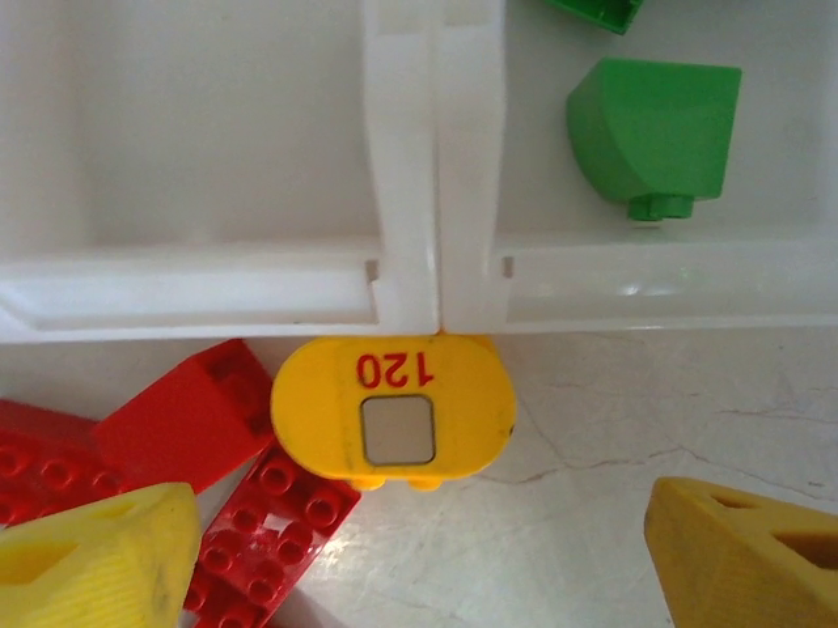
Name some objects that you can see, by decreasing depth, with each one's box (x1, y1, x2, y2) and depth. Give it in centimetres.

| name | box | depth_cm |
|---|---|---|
| white plastic bin | [0, 0, 439, 341] | 15.7 |
| red toy block | [0, 400, 127, 526] | 15.2 |
| red toy block | [185, 441, 360, 628] | 15.1 |
| red toy block | [93, 340, 272, 493] | 13.6 |
| yellow toy block | [271, 335, 516, 489] | 13.2 |
| green toy block | [567, 59, 741, 221] | 11.8 |
| white plastic bin | [441, 0, 838, 332] | 11.0 |

